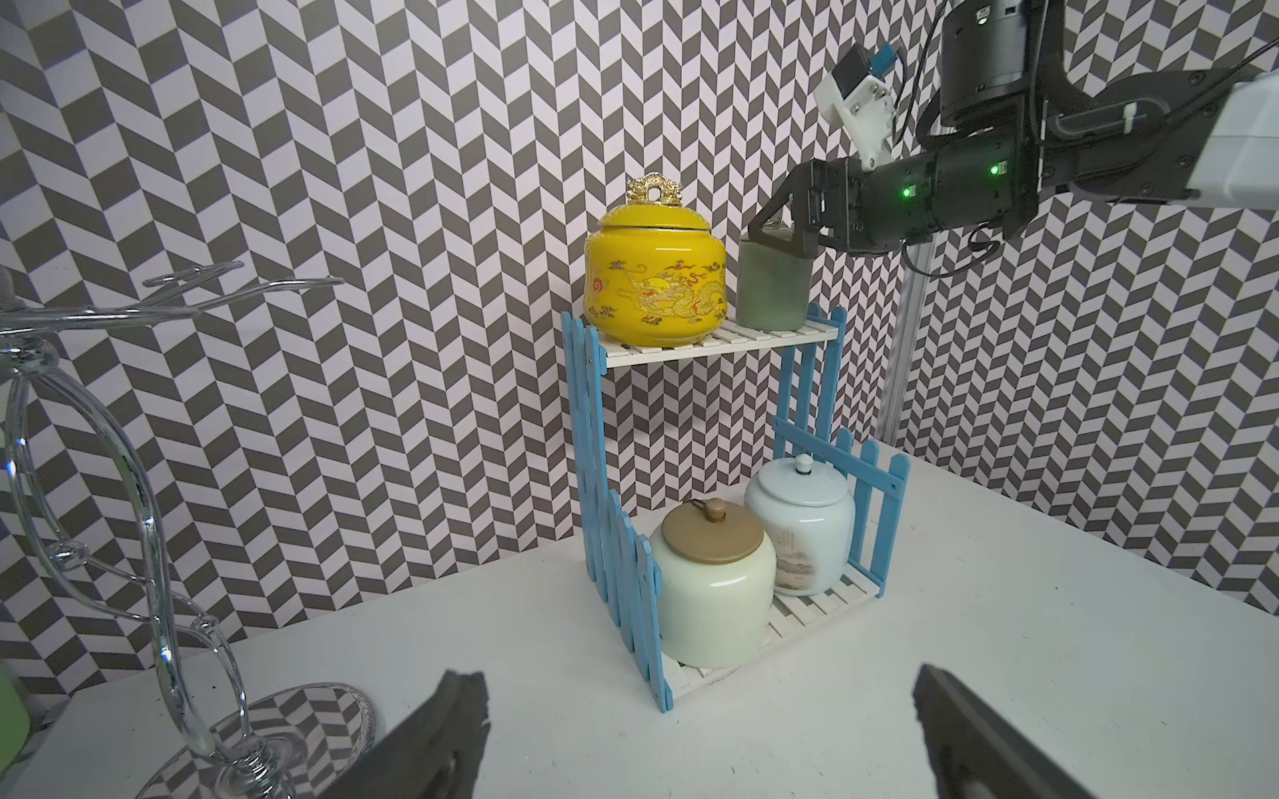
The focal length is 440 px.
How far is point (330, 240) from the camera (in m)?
0.413
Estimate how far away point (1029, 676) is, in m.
0.437
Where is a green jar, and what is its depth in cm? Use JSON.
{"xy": [773, 284], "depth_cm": 46.6}
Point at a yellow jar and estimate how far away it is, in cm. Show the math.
Pixel: (653, 276)
Endpoints: (585, 260), (725, 260)
Apparent size = 725 − 585 = 140 px
Physical size ≈ 12.1 cm
Depth = focal length × physical size ÷ apparent size = 440 × 12.1 ÷ 140 = 38.0 cm
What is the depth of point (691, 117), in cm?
55.2
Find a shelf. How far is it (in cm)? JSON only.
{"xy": [721, 343], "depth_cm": 43.3}
